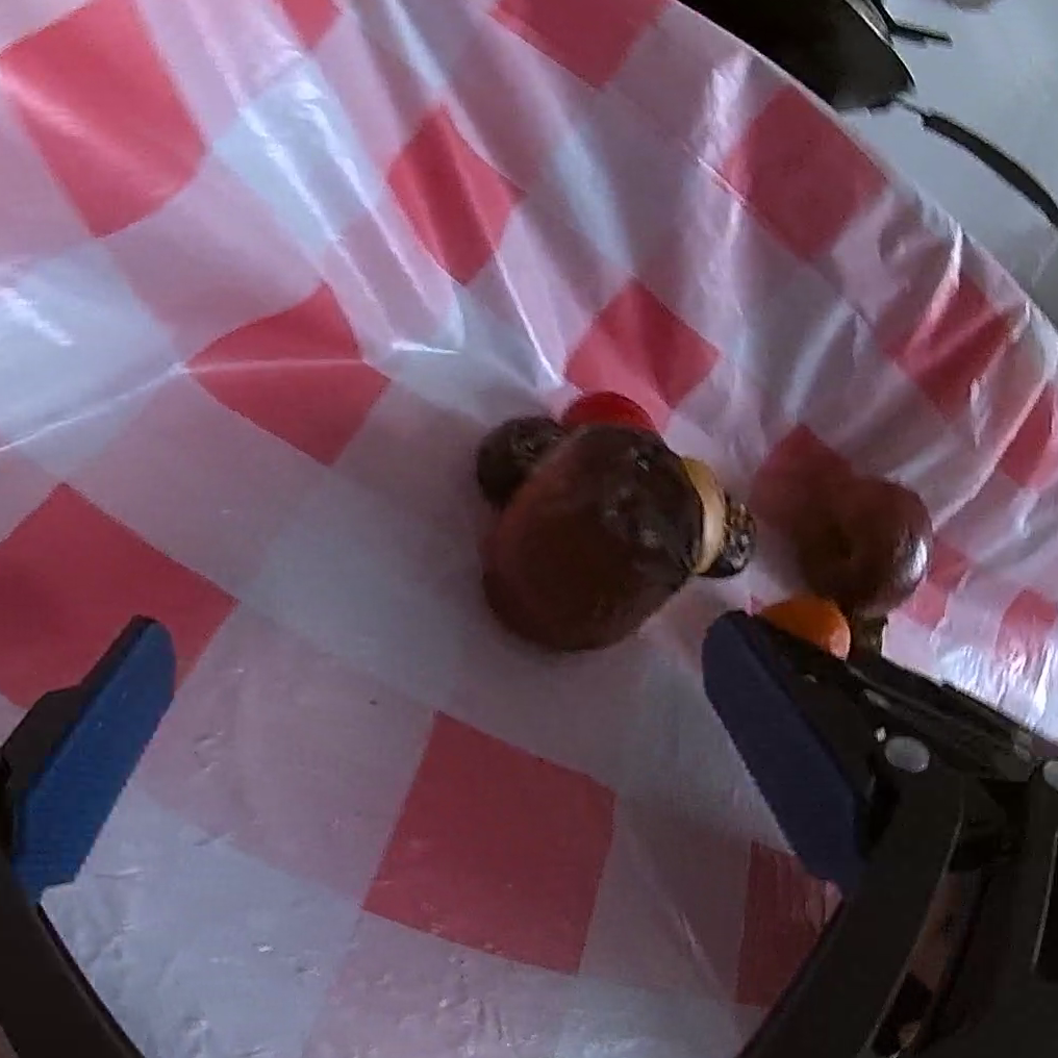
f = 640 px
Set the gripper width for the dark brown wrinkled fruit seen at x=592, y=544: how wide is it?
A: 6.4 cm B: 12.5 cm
A: 6.4 cm
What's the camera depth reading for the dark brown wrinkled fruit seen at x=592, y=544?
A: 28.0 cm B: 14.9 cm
B: 14.9 cm
